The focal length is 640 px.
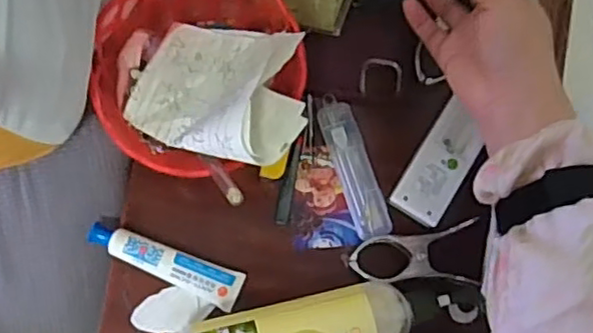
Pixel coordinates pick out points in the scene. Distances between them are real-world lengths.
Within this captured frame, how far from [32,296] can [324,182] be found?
0.28m

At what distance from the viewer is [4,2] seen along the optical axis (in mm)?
305

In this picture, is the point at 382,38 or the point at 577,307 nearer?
the point at 577,307

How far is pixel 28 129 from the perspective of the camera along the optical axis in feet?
1.30

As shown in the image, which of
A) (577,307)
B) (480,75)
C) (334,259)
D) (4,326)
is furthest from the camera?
(4,326)

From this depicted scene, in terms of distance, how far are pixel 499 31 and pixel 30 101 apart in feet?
0.94

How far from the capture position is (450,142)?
0.56m

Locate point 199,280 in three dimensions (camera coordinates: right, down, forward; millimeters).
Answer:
(-80, 94, 525)

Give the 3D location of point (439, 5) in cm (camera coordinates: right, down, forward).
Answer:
(10.7, -12.0, 49.3)

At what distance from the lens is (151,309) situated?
1.733 ft

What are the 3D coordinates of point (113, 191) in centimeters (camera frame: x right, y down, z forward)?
(-15.0, 2.1, 52.9)

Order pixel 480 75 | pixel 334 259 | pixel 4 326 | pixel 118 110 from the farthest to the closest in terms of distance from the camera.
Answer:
1. pixel 4 326
2. pixel 334 259
3. pixel 118 110
4. pixel 480 75

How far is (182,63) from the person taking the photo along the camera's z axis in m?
0.50

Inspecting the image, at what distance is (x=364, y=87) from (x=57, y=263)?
0.31 metres

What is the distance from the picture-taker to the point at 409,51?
573 millimetres

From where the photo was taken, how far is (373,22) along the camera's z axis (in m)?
0.59

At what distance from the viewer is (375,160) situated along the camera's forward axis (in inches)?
23.13

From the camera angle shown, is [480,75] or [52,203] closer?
[480,75]

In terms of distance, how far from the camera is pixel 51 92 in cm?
39.1

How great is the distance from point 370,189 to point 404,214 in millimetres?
37

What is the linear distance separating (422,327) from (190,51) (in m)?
0.28

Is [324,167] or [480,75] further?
[324,167]

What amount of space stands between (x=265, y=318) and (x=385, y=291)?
100 mm
